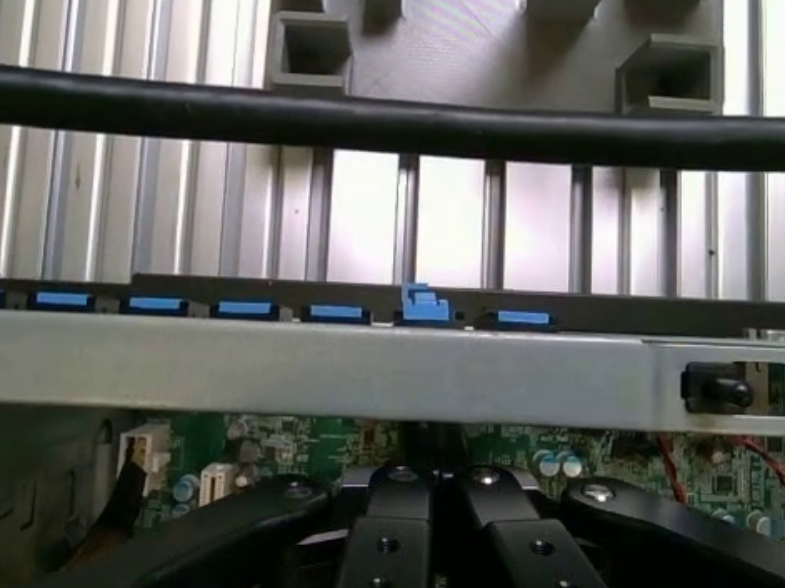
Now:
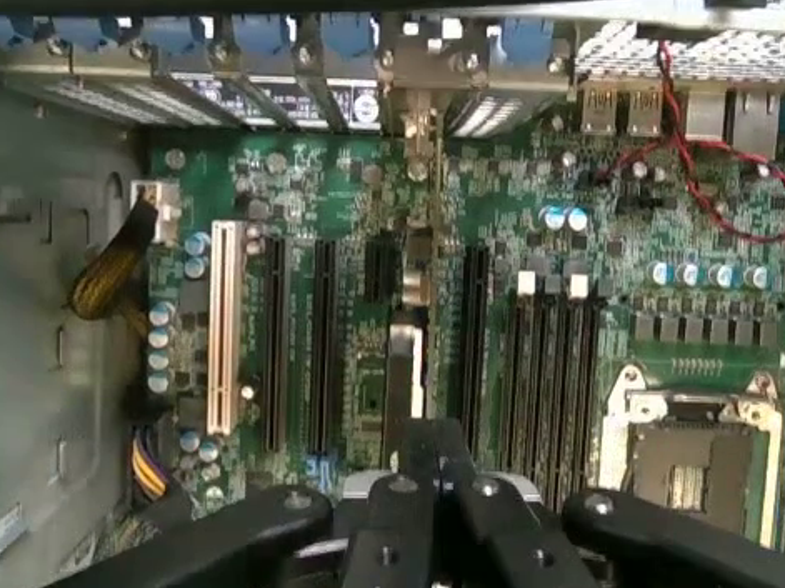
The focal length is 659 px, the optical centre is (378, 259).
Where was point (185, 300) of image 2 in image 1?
hidden
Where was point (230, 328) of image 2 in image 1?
hidden
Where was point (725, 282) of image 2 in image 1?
hidden
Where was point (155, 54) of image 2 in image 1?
hidden
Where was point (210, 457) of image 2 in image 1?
out of view
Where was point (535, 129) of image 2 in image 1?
hidden
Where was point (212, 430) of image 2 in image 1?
out of view
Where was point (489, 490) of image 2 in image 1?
on the gripper
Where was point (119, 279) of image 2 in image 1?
hidden
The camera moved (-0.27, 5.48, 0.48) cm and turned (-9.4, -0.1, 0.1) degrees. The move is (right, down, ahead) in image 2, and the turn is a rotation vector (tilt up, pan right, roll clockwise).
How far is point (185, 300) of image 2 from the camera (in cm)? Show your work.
Match in image 1: hidden, so can't triangulate
Depth ~ 27.2 cm
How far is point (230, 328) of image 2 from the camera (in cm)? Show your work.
Match in image 1: hidden, so can't triangulate
Depth ~ 26.6 cm
